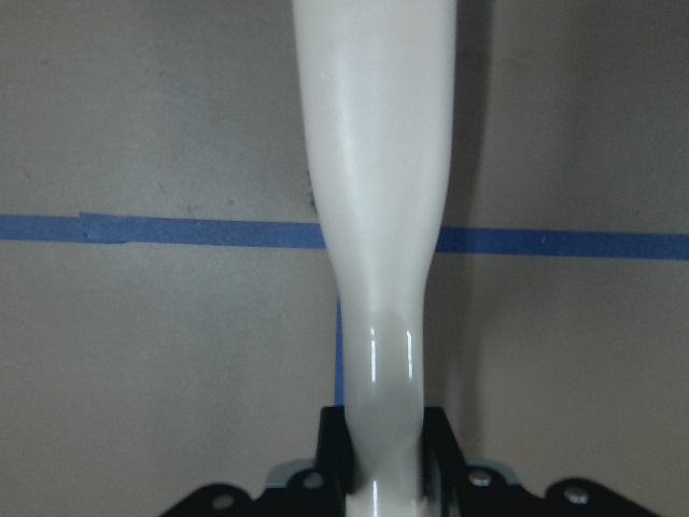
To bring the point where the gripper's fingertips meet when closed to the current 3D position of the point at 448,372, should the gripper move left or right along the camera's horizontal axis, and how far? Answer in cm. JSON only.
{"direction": "right", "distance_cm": 2.9}

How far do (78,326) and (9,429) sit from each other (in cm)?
6.2

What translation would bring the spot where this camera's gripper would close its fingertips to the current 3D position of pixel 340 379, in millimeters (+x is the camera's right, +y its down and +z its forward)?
(-15, -9, 45)

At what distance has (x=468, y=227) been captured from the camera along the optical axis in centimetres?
18.7

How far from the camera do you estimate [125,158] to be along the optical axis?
18.0 centimetres

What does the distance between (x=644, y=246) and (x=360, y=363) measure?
12.8 centimetres

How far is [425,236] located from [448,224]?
0.06 m

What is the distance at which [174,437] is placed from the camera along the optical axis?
0.704ft

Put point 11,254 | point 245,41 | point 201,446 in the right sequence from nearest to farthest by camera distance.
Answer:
point 245,41 < point 11,254 < point 201,446

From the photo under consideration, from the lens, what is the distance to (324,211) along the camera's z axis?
0.421 ft

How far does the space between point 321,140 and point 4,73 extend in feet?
0.42

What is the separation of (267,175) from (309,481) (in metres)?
0.11

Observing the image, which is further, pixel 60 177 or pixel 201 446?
pixel 201 446

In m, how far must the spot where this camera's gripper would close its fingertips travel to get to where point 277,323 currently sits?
0.06

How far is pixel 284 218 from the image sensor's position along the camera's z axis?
0.608 feet

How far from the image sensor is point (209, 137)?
0.18 metres

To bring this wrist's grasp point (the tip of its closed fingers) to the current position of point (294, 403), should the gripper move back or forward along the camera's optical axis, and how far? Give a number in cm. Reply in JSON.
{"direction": "forward", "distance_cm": 4.9}

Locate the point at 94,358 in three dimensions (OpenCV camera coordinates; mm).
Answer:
(-105, 42, 204)

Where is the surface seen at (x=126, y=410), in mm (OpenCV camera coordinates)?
(-95, 66, 211)

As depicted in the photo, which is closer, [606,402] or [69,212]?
[69,212]

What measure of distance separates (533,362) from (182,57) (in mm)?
176

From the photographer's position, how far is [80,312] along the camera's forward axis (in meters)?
0.20

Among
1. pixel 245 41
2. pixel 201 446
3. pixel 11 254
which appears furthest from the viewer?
pixel 201 446

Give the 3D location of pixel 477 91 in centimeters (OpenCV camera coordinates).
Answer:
(4.4, -5.7, 17.3)

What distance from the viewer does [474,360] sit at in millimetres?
203

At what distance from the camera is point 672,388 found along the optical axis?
208mm

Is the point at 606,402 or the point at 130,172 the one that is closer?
the point at 130,172
